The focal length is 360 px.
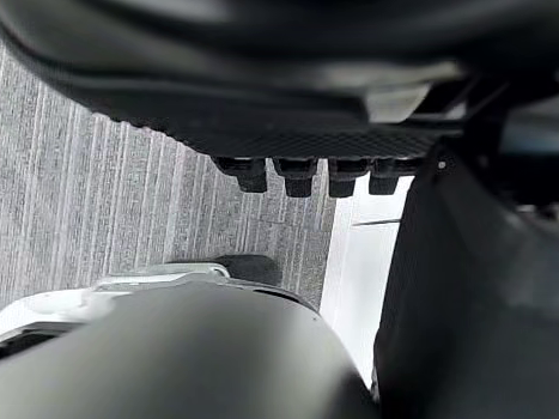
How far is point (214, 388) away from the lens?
0.216 ft

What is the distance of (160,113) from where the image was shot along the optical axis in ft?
0.219

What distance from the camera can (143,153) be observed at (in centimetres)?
60.8

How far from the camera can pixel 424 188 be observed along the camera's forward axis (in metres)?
0.059

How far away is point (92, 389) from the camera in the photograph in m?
0.065

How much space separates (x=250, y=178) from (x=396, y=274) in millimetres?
75

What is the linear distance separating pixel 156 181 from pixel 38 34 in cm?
57.8

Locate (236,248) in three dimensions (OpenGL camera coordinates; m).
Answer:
(-0.072, -0.067, -0.619)

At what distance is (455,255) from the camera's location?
49 mm

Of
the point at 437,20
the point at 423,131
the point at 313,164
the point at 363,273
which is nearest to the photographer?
the point at 437,20

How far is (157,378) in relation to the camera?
67 mm

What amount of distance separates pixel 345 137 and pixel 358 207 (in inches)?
20.36

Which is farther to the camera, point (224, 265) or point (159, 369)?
point (224, 265)

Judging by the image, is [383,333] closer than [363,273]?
Yes

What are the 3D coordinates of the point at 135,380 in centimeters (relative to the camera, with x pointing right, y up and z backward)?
(-2.7, -3.2, -6.7)

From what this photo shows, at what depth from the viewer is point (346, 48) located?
1.84 inches

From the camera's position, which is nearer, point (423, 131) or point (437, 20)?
point (437, 20)

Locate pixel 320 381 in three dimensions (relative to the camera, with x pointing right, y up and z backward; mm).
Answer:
(8, -36, -71)

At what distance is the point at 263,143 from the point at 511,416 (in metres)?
0.068

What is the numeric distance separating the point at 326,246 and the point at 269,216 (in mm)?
115

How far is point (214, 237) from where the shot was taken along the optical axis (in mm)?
616

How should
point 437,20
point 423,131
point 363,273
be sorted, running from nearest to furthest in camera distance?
point 437,20
point 423,131
point 363,273

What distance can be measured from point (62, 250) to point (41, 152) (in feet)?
0.487
